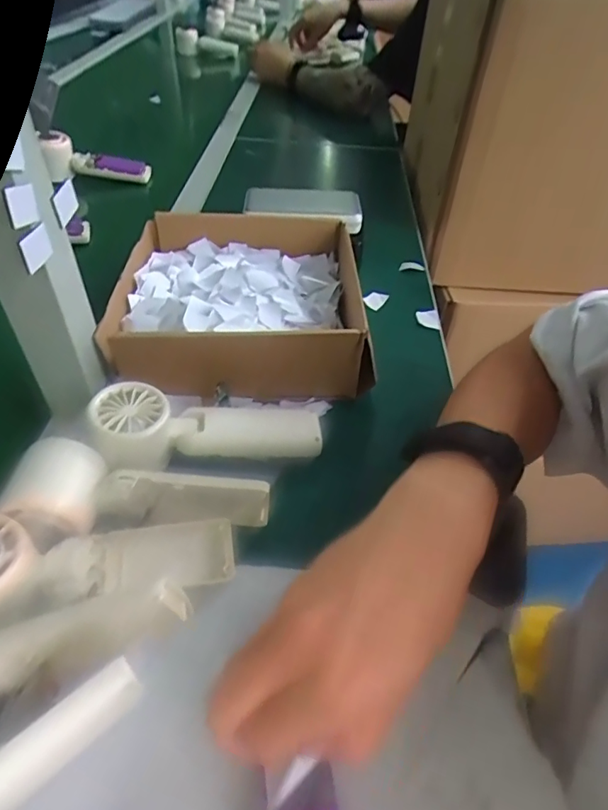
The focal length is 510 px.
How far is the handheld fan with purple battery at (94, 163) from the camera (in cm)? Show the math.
Opposite edges: (45, 163), (150, 166)
Real size ≈ 15.5 cm
Size in pixels = √((150 − 45)² + (166 − 163)²) = 105 px
Distance = focal length × real size ÷ size in pixels = 510 × 15.5 ÷ 105 = 75.3 cm
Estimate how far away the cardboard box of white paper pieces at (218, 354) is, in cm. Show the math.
Opposite edges: (94, 333), (371, 345)
Real size ≈ 26.3 cm
Size in pixels = √((371 − 94)² + (345 − 333)²) = 277 px
Distance = focal length × real size ÷ size in pixels = 510 × 26.3 ÷ 277 = 48.4 cm
